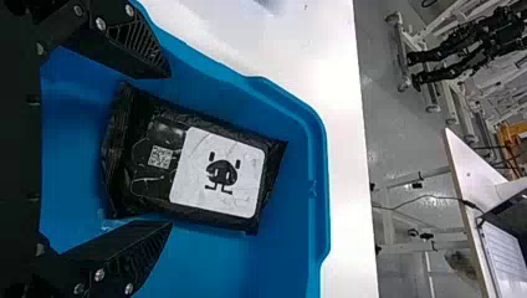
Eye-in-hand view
Planning a pinch grasp: is the creased black plastic packet narrower than the 10 centimeters finger gap?
Answer:
Yes.
The length of the creased black plastic packet is what?
Answer:
around 12.4 centimeters
Please tell me the depth of the creased black plastic packet as seen from the camera.
Answer:
Around 19.1 centimeters.
